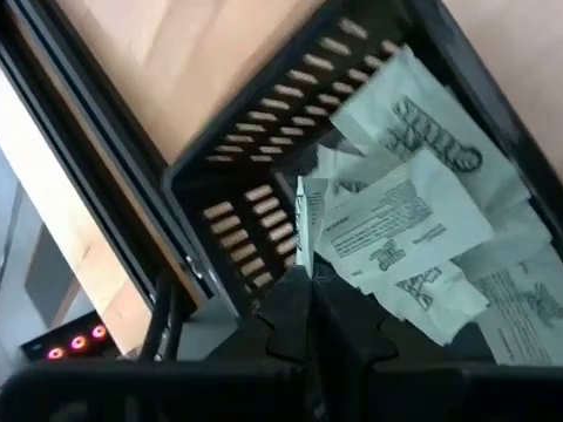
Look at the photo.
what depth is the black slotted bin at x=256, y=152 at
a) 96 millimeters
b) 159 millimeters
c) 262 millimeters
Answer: b) 159 millimeters
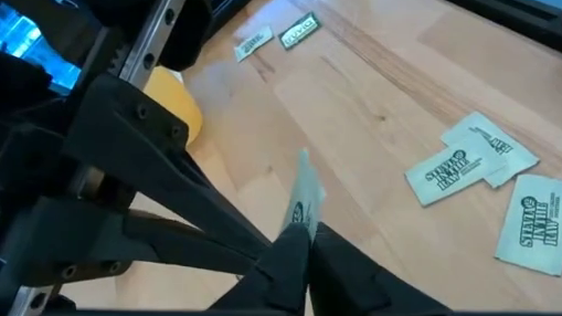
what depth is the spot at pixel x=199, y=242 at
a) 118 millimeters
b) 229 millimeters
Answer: a) 118 millimeters
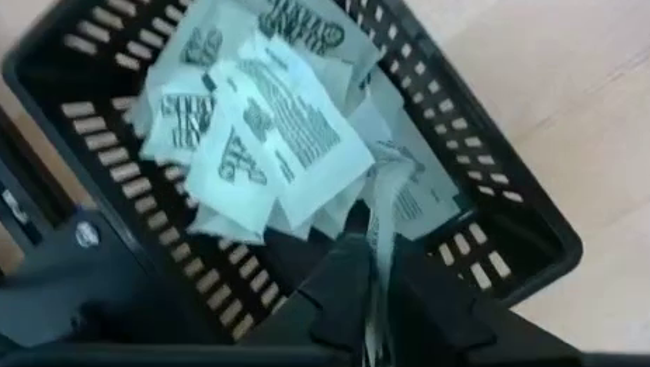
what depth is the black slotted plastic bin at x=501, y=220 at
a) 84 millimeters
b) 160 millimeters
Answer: b) 160 millimeters
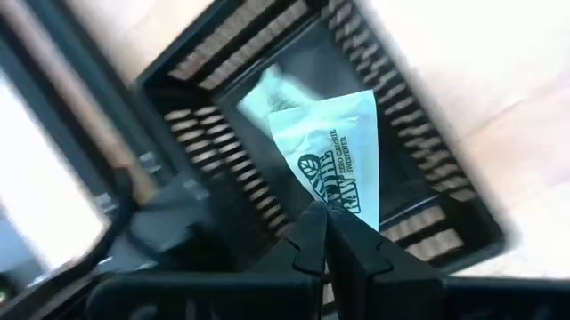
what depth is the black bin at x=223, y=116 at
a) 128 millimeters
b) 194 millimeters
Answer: b) 194 millimeters
